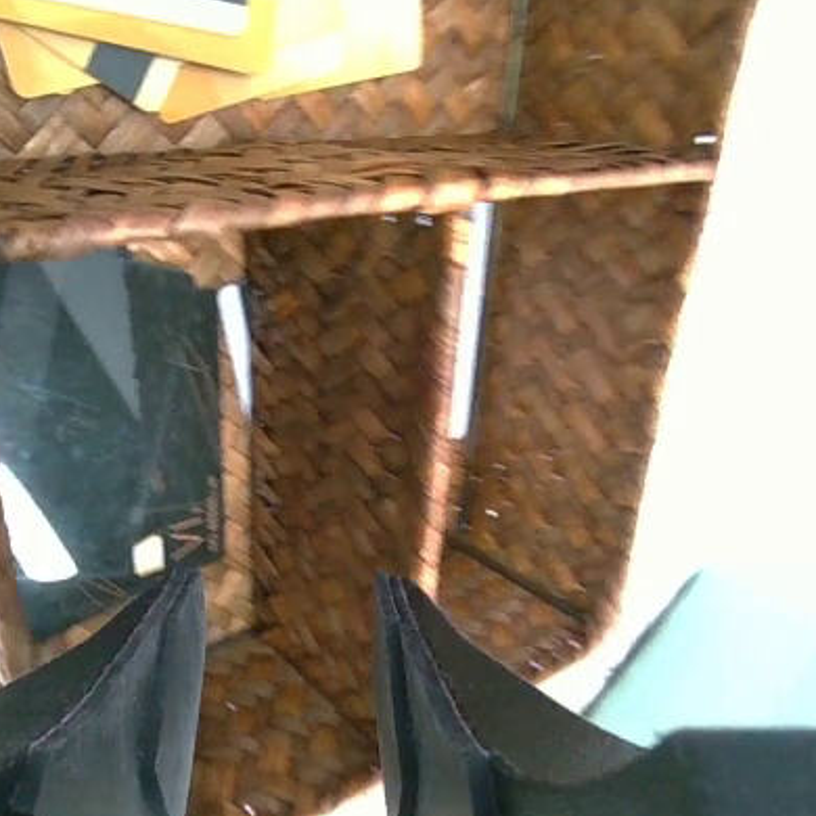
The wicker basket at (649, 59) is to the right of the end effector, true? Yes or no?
yes
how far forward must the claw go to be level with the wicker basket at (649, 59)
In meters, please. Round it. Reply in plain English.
For the fingertips to be even with the wicker basket at (649, 59), the arm must advance 0.14 meters.
